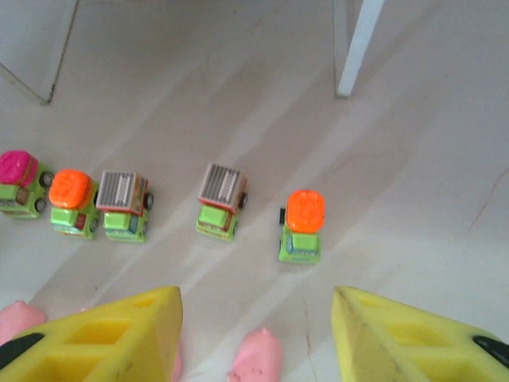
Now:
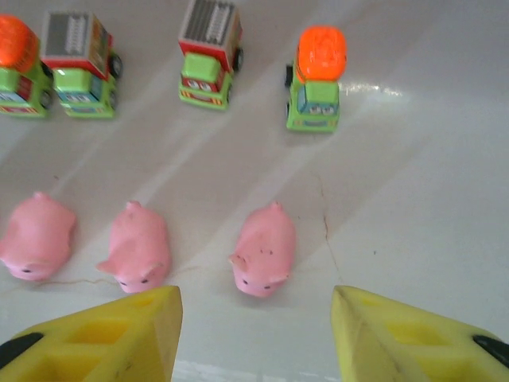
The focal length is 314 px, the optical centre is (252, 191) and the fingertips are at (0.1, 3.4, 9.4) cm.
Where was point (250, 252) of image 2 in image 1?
[244, 371]
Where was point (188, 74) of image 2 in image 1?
[203, 219]
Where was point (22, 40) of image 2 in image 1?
[83, 188]
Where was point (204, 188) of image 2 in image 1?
[212, 305]
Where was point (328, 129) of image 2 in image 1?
[312, 262]
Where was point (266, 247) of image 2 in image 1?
[257, 367]
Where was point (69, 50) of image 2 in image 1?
[117, 201]
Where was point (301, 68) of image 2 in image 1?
[289, 222]
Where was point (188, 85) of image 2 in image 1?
[203, 225]
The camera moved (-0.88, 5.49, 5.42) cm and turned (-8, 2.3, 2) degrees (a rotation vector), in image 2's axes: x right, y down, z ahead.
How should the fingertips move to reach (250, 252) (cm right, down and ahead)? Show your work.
Match in image 1: (244, 371)
Lens distortion: small
Corrected for the turn = (244, 371) rotated by (8, -2.3, -2) degrees = (237, 317)
Parallax in y = 317 − 252 = 65 px
Pixels from centre = 317 − 191 = 126 px
Depth = (focal length × move down − pixels from centre × move ahead) ÷ parallax = (314 × 5.49 − 126 × 5.42) ÷ 65 = (1723.86 − 682.92) ÷ 65 = 1040.94 ÷ 65 = 16.0 cm
Right of the camera = (x − centre x) × depth ÷ focal length = (250 − 252) × 16.0 ÷ 314 = -0.1 cm
Down from the camera = (y − centre y) × depth ÷ focal length = (252 − 191) × 16.0 ÷ 314 = 3.1 cm
Offset = (right, down, depth) − fingertips = (-0.1, 3.1, 16.0) − (0.1, 3.4, 9.4) = (-0.2, -0.3, 6.6) cm
Between the fingers? no
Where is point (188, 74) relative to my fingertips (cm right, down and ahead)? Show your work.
Match in image 1: (203, 219)
Lens distortion: small
Corrected for the turn = (203, 219) rotated by (8, -2.3, -2) degrees = (190, 177)
Parallax in y = 177 − 74 = 103 px
Pixels from centre = 177 − 191 = -14 px
Depth = (focal length × move down − pixels from centre × move ahead) ÷ parallax = (314 × 5.49 − (-14) × 5.42) ÷ 103 = (1723.86 − (-75.88)) ÷ 103 = 1799.74 ÷ 103 = 17.5 cm
Right of the camera = (x − centre x) × depth ÷ focal length = (188 − 252) × 17.5 ÷ 314 = -3.6 cm
Down from the camera = (y − centre y) × depth ÷ focal length = (74 − 191) × 17.5 ÷ 314 = -6.5 cm
Offset = (right, down, depth) − fingertips = (-3.6, -6.5, 17.5) − (0.1, 3.4, 9.4) = (-3.7, -9.9, 8.1) cm
Between the fingers? no
